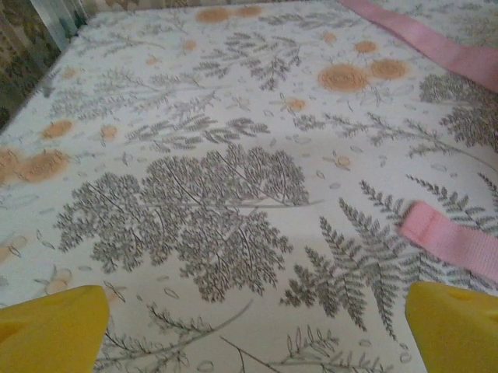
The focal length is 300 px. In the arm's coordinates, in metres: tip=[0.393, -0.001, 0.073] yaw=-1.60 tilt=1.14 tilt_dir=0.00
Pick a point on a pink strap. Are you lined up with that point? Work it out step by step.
Pink strap: pixel (455, 247)
Where the gripper would land, going straight down: (264, 341)
Gap right in the image ≈ 0.101 m
Gap up in the image ≈ 0.042 m
Image right, in the arm's axes = (cos(yaw), sin(yaw)) = (cos(-1.60), sin(-1.60)) = (-0.029, -1.000)
Image up, in the arm's axes = (-sin(yaw), cos(yaw)) = (1.000, -0.029)
Move = gap right × image right + gap up × image up = 0.101 × (-0.029, -1.000) + 0.042 × (1.000, -0.029) = (0.039, -0.102) m
New position = tip + move = (0.393, -0.001) + (0.039, -0.102) = (0.432, -0.103) m
Length of the move = √(0.039² + (-0.102)²) = 0.109 m
Lined up (within 0.02 m)? 0.109 ≥ 0.02, so no
